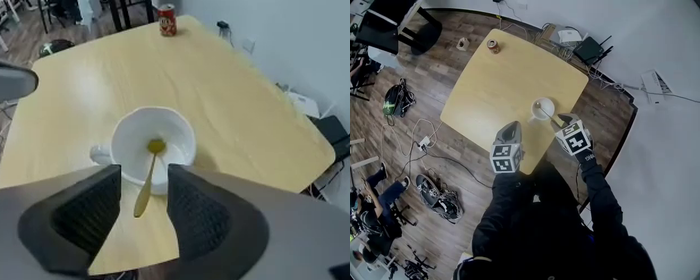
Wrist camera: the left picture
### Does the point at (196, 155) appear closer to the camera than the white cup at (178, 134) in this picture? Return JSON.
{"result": false}

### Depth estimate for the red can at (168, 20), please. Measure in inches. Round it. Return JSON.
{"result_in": 16}

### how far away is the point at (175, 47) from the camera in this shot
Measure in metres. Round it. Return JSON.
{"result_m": 0.41}

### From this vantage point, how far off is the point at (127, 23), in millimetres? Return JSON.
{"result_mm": 1676}

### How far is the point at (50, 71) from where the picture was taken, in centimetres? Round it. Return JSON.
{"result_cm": 40}

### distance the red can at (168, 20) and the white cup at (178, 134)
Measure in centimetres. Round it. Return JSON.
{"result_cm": 36}

